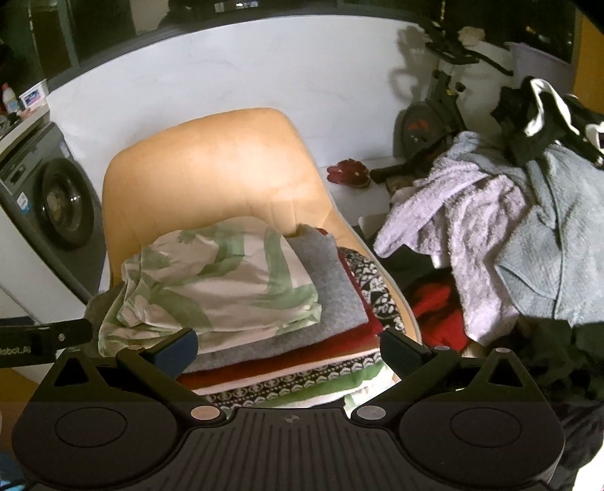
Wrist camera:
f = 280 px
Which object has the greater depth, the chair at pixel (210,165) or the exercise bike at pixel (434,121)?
exercise bike

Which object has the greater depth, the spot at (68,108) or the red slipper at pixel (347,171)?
red slipper at pixel (347,171)

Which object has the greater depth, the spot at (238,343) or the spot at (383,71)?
spot at (383,71)

